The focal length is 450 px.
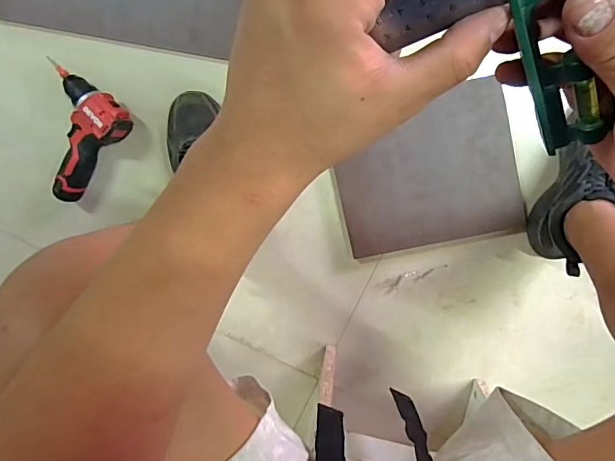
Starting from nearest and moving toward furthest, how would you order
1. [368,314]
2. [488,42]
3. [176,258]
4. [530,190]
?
1. [488,42]
2. [176,258]
3. [530,190]
4. [368,314]

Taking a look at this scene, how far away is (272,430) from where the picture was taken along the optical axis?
0.44 metres

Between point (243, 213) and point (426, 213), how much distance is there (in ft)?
2.03

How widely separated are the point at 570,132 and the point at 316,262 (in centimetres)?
62.6

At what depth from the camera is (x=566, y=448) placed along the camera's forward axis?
0.40 meters

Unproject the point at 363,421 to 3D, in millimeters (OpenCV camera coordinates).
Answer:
(107, 346, 867)

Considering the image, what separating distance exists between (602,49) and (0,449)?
12.41 inches

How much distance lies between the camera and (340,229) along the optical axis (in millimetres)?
798

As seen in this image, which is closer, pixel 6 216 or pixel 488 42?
pixel 488 42

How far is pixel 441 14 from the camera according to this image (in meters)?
0.18

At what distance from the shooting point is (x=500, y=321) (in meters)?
0.82

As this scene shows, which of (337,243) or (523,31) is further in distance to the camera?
(337,243)

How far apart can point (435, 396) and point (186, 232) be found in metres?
0.78

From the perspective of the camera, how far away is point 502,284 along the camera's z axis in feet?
2.62

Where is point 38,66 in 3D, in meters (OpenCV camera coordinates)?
(-0.459, -0.286, 0.778)

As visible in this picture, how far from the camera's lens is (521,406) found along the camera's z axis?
568 millimetres

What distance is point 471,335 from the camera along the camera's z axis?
2.715 ft

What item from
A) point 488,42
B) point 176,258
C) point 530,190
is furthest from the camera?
point 530,190

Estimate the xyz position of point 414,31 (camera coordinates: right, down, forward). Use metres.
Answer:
(0.047, -0.087, 0.187)

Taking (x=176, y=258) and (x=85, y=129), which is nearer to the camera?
(x=176, y=258)

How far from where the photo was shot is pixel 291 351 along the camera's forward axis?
0.87 metres

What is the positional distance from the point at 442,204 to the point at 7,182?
791 millimetres

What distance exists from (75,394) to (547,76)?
0.26 meters
